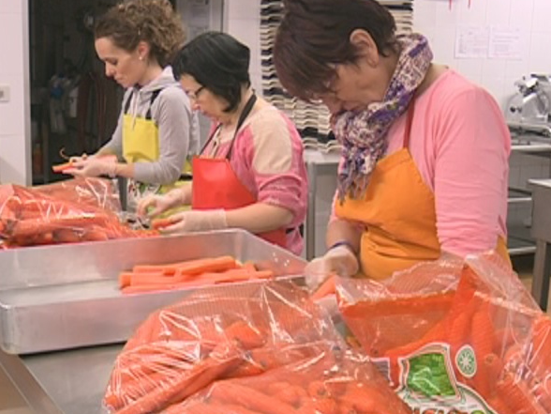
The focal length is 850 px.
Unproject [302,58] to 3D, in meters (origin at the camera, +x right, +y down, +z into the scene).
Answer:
(0.05, -0.29, 1.66)

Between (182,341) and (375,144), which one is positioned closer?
(182,341)

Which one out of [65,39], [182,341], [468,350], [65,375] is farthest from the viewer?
[65,39]

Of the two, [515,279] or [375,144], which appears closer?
[515,279]

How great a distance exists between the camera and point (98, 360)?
5.38 ft

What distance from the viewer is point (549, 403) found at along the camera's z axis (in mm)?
1029

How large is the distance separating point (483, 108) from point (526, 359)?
726 mm

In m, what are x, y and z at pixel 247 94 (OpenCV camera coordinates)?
(-0.08, -0.33, 2.53)

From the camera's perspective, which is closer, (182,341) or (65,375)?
(182,341)

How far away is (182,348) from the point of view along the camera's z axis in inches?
50.6

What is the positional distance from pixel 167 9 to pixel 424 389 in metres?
2.20

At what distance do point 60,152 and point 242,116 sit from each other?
14.0 ft

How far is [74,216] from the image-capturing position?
2.18m

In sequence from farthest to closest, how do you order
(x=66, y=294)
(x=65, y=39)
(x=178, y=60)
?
(x=65, y=39) > (x=178, y=60) > (x=66, y=294)

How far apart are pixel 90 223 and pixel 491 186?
1049 millimetres

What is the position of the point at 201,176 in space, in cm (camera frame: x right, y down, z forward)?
(-22, -9, 251)

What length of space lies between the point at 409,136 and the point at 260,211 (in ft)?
2.31

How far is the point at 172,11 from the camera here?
10.2 ft

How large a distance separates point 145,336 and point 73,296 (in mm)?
589

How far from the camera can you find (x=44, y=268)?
1990 mm

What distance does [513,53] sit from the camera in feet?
19.0

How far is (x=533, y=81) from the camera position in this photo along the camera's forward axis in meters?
5.61

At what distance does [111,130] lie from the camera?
21.1ft
